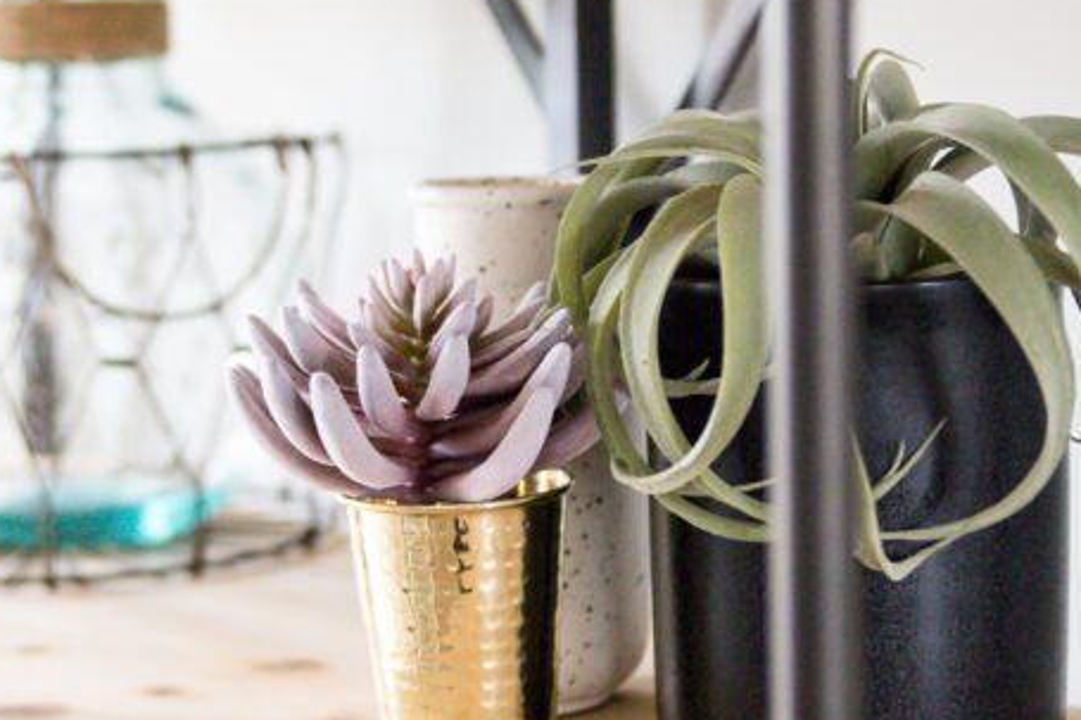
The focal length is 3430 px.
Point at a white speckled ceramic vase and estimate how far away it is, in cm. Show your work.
Pixel: (595, 500)
Edges: (481, 181), (623, 680)
Apparent span = sqrt((623 - 481)^2 + (680 - 181)^2) = 519 px
Real span: about 22.7 cm
Depth = focal length * real span / apparent span = 3430 * 22.7 / 519 = 150.0 cm
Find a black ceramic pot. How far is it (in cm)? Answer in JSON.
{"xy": [918, 626], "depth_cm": 132.4}
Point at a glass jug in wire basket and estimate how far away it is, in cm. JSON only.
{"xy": [72, 291], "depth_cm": 198.0}
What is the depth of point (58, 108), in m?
1.939
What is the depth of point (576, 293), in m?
1.410
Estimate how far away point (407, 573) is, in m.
1.374
